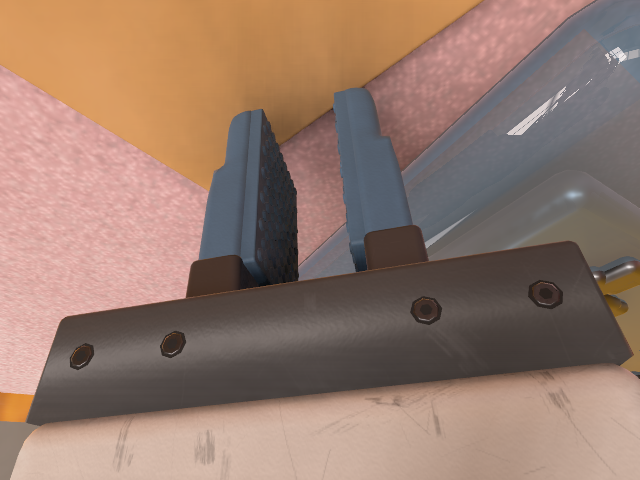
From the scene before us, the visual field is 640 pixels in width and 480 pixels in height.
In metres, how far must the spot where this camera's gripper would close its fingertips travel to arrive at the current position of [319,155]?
0.025

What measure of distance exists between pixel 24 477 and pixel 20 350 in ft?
0.981

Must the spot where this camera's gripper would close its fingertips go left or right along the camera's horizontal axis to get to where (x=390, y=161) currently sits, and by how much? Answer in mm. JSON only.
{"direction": "right", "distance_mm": 19}

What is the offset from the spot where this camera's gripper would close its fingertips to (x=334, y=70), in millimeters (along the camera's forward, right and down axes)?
(-9, 7, -21)

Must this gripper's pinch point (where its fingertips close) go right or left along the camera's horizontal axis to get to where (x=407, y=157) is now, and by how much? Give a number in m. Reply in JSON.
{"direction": "right", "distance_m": 0.037}

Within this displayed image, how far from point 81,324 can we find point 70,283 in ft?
0.566

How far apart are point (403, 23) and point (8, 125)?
0.132 meters

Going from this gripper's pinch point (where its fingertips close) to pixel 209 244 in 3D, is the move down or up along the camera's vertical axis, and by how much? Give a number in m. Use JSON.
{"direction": "down", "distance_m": 0.030}

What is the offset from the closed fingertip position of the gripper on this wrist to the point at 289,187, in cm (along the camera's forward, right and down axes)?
(0.3, -0.8, 1.2)

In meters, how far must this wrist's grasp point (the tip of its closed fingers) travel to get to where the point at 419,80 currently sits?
0.041

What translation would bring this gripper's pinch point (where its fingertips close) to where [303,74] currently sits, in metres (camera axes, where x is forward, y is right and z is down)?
(-0.008, -0.003, -0.020)

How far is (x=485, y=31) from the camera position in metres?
0.116

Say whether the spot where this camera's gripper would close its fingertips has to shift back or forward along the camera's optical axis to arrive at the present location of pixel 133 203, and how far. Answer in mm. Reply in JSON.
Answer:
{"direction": "forward", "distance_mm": 41}

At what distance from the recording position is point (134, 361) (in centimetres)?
6.9

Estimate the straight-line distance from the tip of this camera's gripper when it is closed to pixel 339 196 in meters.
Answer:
0.047

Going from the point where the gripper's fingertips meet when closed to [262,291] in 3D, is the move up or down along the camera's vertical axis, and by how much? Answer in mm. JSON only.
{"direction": "down", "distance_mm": 39}

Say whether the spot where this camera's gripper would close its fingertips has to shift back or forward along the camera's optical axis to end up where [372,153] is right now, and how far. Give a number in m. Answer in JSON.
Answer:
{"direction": "back", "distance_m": 0.035}

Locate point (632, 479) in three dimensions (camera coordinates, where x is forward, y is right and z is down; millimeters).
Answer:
(46, 36, 27)

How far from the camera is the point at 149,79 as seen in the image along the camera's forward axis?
0.119m

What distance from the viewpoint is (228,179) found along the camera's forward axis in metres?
0.099
